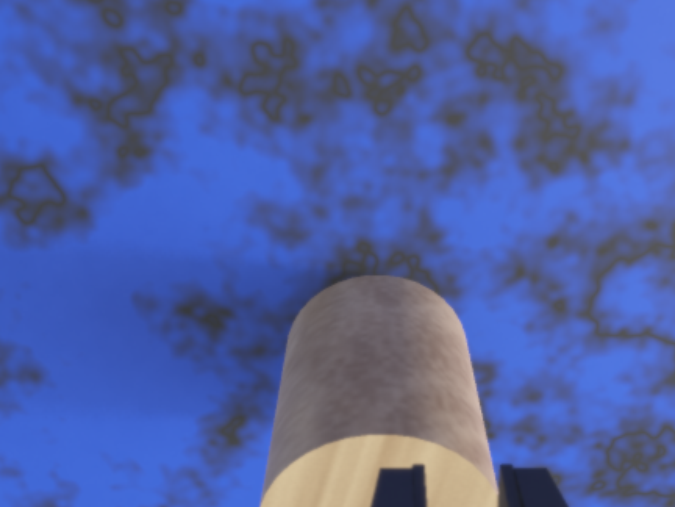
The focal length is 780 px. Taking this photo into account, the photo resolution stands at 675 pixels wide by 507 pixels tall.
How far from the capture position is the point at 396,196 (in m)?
0.190

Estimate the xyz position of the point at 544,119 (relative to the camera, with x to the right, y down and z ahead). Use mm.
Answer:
(49, -32, 180)

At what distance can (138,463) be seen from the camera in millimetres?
230

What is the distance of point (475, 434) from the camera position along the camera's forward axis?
0.159 m

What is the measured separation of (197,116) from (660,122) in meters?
0.109

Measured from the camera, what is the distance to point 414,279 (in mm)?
200

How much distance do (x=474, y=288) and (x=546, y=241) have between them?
0.022m

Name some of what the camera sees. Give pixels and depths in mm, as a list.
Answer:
- cylinder [367, 415]: 150 mm

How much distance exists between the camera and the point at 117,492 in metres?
0.235

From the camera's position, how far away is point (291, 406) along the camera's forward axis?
6.57 inches

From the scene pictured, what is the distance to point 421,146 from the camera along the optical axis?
18.4 cm

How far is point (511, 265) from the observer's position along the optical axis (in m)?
0.197

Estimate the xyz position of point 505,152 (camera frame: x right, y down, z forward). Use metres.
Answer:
(0.040, -0.024, 0.184)
